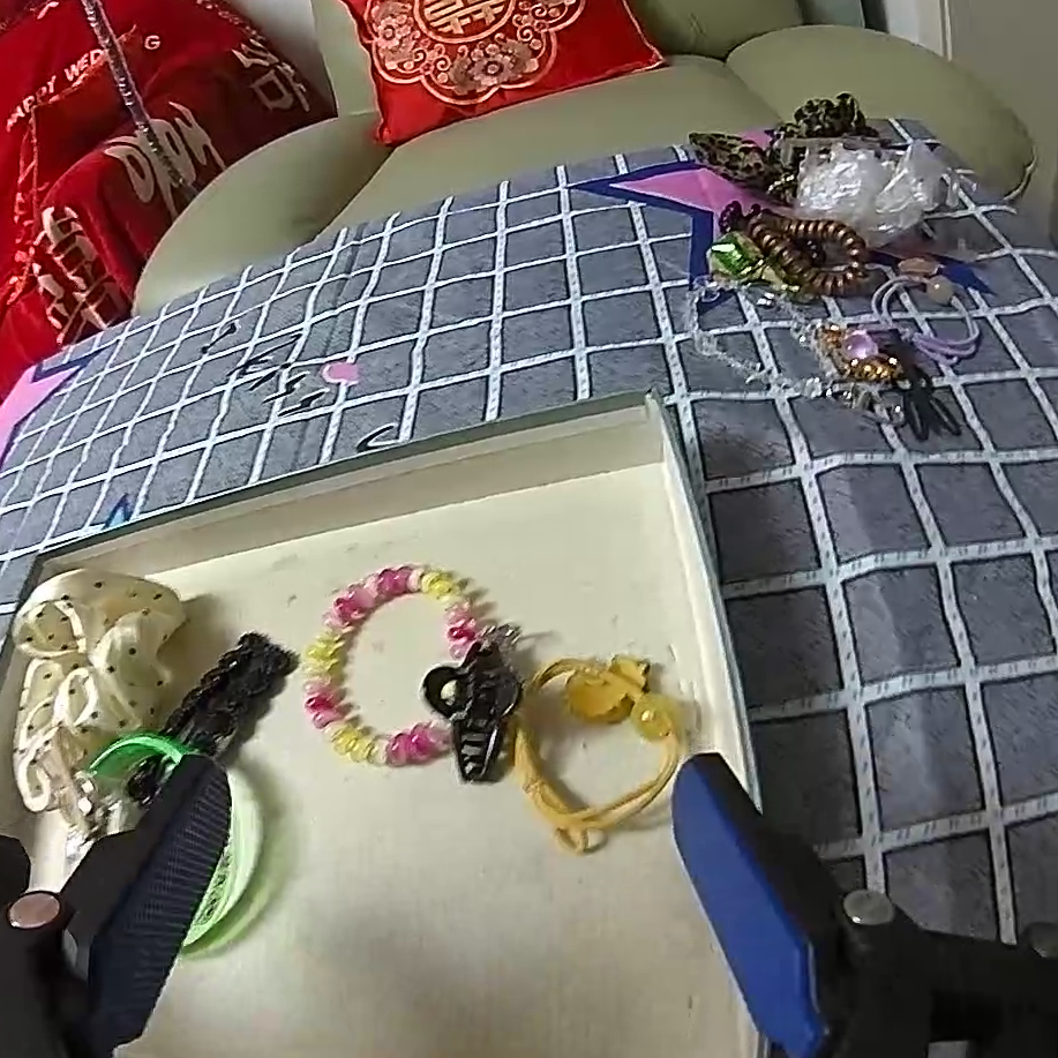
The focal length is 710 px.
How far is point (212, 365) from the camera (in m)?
0.41
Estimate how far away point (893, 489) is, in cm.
20.6
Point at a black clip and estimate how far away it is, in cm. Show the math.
Position in the image: (477, 692)
Opposite edges: (451, 726), (521, 695)
Apparent size = sqrt((521 - 451)^2 + (726 - 695)^2) = 77 px
Actual size: about 2.2 cm
Distance from the camera = focal length * actual size / apparent size = 710 * 2.2 / 77 = 20.3 cm
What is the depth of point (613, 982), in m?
0.16
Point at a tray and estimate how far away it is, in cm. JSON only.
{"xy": [425, 963], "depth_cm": 18.0}
